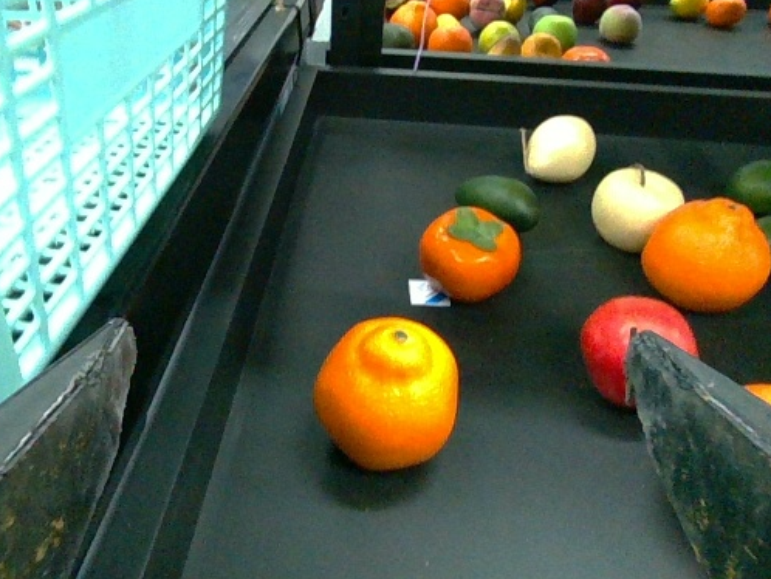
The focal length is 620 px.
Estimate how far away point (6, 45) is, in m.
0.197
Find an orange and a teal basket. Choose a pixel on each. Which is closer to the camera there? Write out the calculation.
Orange: at (389, 392), depth ≈ 40.6 cm
Teal basket: at (17, 118), depth ≈ 21.3 cm
Depths: 21.3 < 40.6
Closer: teal basket
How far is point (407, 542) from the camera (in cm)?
39.3
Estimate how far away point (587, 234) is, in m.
0.697
